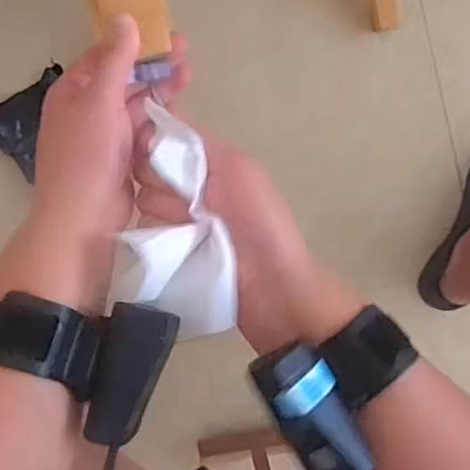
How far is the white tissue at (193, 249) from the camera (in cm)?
31.9
